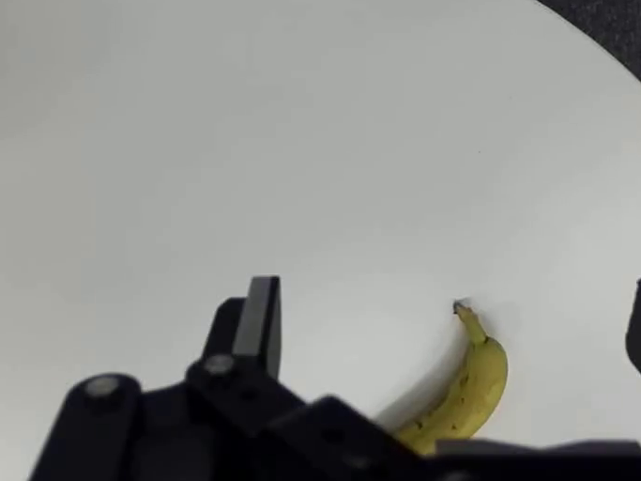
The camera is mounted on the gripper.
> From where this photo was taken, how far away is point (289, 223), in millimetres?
474 mm
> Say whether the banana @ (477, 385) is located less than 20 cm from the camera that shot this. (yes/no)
no
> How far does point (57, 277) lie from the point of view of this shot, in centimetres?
46.5 cm
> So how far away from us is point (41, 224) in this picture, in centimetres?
44.7 cm
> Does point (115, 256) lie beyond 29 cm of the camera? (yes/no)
yes
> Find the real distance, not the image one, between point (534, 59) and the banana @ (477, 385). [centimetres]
25.9 cm
